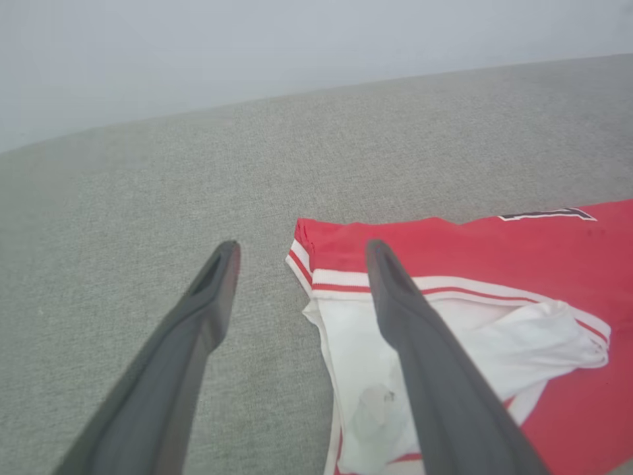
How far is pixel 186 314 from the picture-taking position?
0.254ft

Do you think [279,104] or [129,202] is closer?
[129,202]

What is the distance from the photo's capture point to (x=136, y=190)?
0.29 metres

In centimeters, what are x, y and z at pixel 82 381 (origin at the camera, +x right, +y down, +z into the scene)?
(-13.8, 8.6, 18.8)

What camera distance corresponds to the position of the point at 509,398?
0.16m

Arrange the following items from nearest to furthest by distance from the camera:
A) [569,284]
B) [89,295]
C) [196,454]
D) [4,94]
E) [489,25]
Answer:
1. [196,454]
2. [569,284]
3. [89,295]
4. [4,94]
5. [489,25]

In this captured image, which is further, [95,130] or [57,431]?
[95,130]

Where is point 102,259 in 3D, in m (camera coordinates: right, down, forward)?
(-0.161, 0.017, 0.241)

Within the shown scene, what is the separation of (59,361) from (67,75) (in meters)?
0.47

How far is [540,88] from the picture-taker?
37.9cm

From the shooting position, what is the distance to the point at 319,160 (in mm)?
299

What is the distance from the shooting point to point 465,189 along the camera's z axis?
0.27 m

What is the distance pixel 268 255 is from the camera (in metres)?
0.23

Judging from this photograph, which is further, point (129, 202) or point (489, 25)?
point (489, 25)

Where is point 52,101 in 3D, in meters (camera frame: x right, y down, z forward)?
(-0.415, -0.214, 0.483)

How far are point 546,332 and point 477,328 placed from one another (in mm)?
32

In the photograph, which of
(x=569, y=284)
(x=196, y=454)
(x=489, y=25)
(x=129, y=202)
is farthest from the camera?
(x=489, y=25)

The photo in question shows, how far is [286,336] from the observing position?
0.659 ft

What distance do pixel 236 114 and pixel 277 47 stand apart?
0.655ft

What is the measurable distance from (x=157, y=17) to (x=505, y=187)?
1.627ft

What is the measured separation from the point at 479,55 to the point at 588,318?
0.58 metres

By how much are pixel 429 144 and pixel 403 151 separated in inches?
1.15

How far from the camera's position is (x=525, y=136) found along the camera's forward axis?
310 mm
